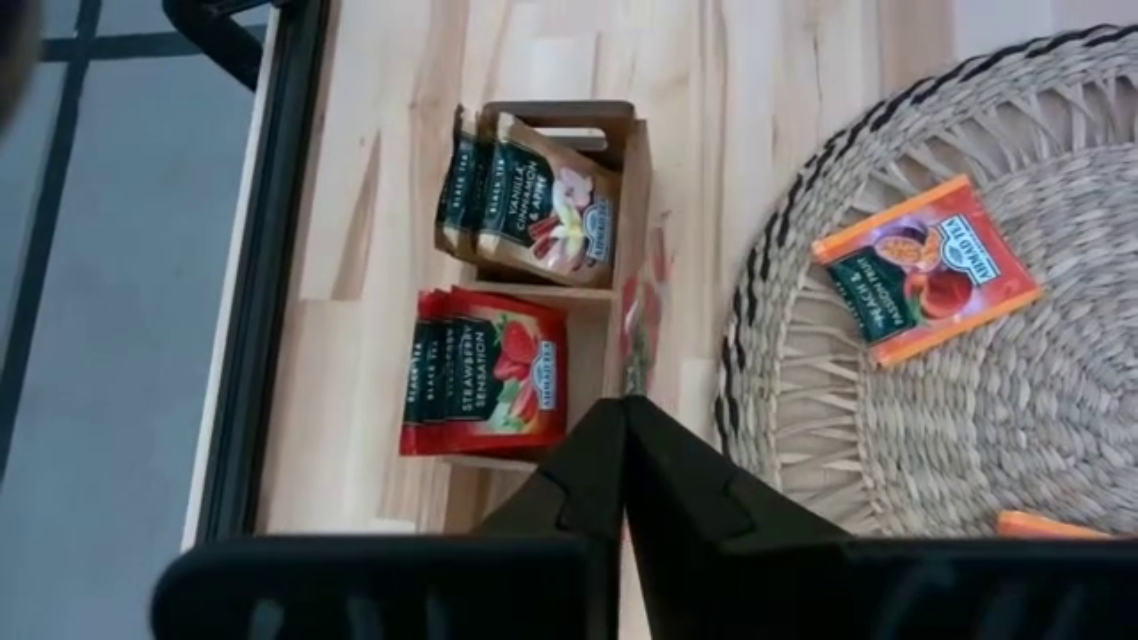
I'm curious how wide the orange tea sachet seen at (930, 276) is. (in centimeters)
Best guess: 7.4 centimeters.

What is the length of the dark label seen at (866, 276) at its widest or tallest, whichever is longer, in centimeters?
Approximately 4.2 centimeters.

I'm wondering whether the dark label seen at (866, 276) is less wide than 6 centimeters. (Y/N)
Y

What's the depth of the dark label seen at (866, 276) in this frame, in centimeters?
It's 27.0 centimeters away.

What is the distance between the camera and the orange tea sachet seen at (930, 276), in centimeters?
The orange tea sachet seen at (930, 276) sits about 26.3 centimeters away.

